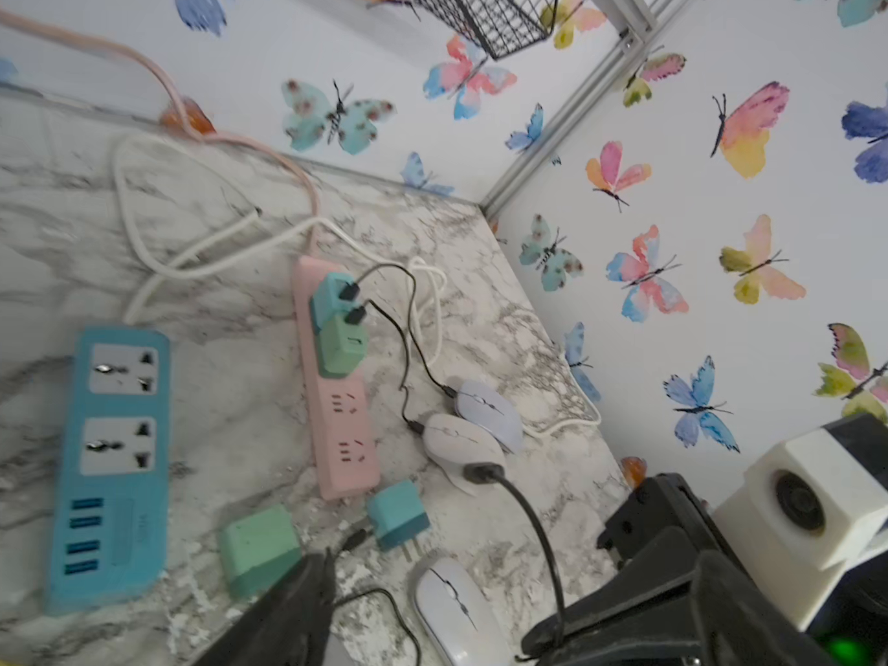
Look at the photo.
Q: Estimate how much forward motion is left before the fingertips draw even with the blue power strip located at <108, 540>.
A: That'd be 103 mm.
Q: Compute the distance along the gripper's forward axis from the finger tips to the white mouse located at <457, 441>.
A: Close to 302 mm.
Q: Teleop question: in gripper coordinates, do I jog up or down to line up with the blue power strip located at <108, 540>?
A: Move the gripper down.
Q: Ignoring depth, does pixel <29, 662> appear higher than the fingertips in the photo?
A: No.
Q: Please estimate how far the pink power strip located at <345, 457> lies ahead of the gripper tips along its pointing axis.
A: I'd say 219 mm.
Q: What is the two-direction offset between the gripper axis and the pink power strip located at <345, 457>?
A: Move 134 mm left and 173 mm down.
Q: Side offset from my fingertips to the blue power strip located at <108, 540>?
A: Around 222 mm left.
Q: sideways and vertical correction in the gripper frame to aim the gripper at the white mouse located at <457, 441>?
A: Move 50 mm left and 229 mm down.
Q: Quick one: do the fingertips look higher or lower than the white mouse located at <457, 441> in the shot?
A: In the shot, the fingertips appear lower than the white mouse located at <457, 441>.
